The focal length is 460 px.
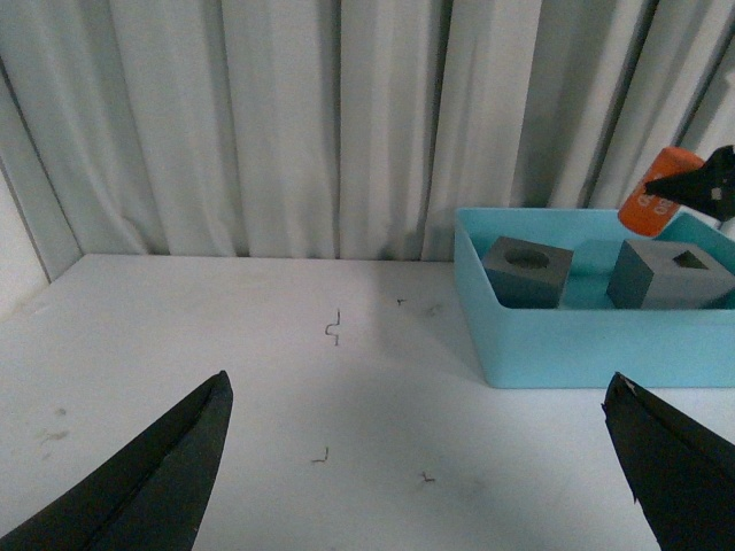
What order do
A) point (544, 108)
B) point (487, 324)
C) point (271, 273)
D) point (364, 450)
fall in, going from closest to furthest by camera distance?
point (364, 450) < point (487, 324) < point (544, 108) < point (271, 273)

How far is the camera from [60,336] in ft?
1.705

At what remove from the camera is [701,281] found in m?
0.498

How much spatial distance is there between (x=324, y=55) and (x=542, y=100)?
0.268m

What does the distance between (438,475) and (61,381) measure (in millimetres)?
382

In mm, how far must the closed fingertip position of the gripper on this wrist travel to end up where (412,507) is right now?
293

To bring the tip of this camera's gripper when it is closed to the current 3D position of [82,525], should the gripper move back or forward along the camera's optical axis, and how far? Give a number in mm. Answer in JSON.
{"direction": "back", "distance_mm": 41}

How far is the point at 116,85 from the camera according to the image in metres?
0.545

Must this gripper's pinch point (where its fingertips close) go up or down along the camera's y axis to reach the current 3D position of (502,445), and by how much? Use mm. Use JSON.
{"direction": "down", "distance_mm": 123}

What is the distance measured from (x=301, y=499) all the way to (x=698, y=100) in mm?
636

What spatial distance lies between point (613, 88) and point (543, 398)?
378mm

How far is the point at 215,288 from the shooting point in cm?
60.4

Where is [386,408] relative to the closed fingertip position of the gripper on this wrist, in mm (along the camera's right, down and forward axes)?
(10, 99, 336)

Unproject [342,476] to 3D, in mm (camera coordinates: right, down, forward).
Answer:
(-20, 159, 374)

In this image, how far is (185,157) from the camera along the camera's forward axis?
57.9 cm

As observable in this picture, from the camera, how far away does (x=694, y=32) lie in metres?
0.495

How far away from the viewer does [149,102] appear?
53.7cm

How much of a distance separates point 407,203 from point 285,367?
28.0 cm

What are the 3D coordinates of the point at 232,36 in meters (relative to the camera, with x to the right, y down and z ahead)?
(-0.148, -0.270, 0.499)

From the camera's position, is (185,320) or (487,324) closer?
(487,324)

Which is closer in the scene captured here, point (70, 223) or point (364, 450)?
point (364, 450)

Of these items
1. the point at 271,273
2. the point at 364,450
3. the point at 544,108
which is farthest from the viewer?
the point at 271,273

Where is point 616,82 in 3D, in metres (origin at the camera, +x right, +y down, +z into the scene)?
(0.295, -0.237, 0.539)

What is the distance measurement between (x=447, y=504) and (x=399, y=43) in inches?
18.39

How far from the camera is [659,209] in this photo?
410 millimetres

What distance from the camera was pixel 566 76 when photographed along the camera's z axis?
54.4cm

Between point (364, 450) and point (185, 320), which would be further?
point (185, 320)
